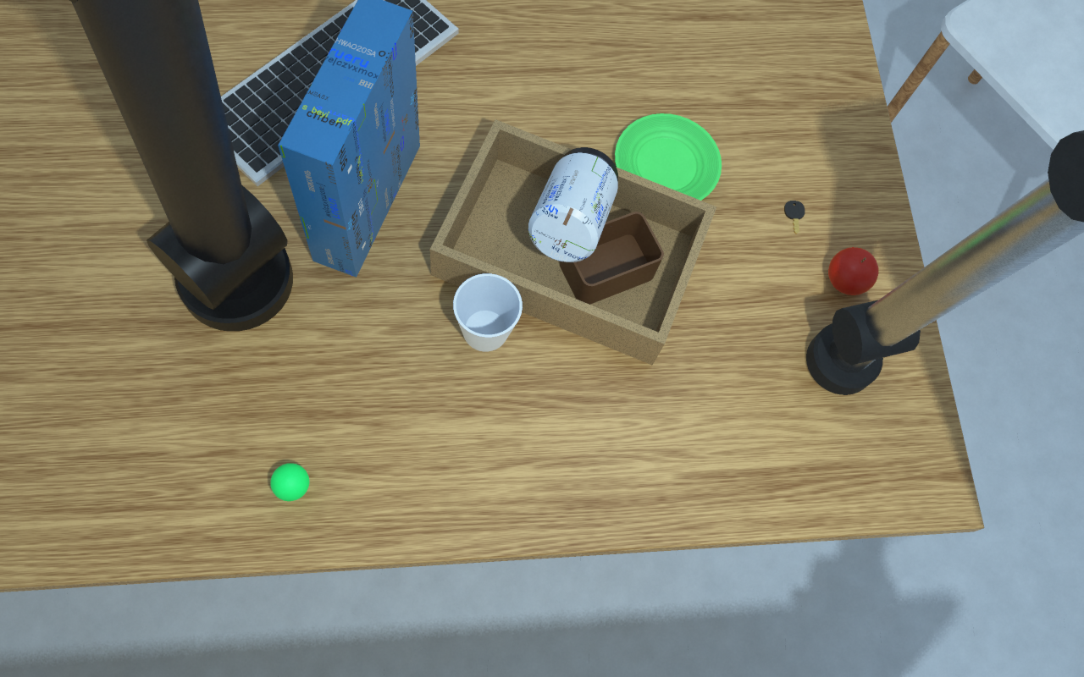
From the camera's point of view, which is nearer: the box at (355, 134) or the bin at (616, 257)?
the box
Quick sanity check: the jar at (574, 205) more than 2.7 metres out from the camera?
No.
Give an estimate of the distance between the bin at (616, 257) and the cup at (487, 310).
Somewhere around 0.182 metres.
